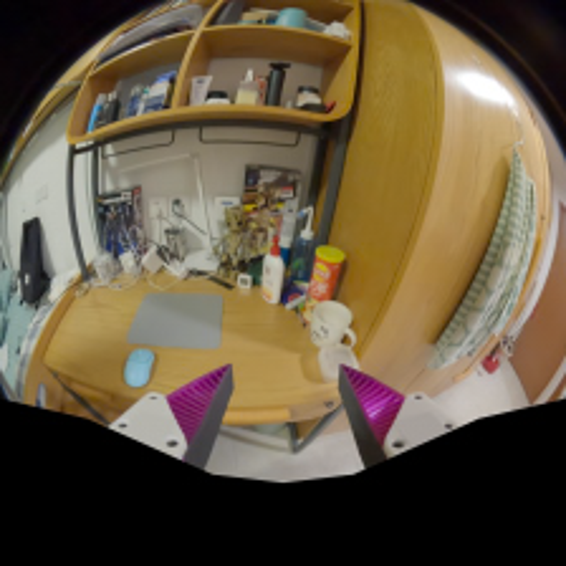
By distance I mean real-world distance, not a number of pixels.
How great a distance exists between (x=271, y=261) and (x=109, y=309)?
0.53m

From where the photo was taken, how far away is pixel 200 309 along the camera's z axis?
0.60 m

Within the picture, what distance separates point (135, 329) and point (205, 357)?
0.23 m

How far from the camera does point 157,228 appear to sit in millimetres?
767

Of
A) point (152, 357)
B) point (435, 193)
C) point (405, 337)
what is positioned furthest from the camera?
point (405, 337)

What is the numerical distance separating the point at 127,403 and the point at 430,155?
74.3cm

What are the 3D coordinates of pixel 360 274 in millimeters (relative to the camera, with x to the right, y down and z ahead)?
(179, -19, 495)

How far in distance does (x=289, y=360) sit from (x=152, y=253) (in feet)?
1.88

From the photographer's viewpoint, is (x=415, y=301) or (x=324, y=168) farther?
(x=324, y=168)

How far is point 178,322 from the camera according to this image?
1.787 ft

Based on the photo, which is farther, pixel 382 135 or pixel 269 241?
pixel 269 241

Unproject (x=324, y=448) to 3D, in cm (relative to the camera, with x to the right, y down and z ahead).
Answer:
(21.6, 87.0, 89.5)

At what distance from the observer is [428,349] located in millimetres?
554

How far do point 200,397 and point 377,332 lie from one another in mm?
404

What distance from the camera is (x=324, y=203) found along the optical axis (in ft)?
2.02

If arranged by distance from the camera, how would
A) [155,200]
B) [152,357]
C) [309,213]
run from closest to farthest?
[152,357] < [309,213] < [155,200]

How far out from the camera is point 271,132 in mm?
633

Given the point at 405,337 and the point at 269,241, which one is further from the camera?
the point at 269,241

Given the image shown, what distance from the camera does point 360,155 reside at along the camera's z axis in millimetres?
456

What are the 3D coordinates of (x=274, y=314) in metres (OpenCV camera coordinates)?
(-0.027, 0.092, 0.628)

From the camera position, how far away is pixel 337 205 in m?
0.61

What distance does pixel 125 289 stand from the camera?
613 mm

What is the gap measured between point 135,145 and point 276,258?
68.9 centimetres
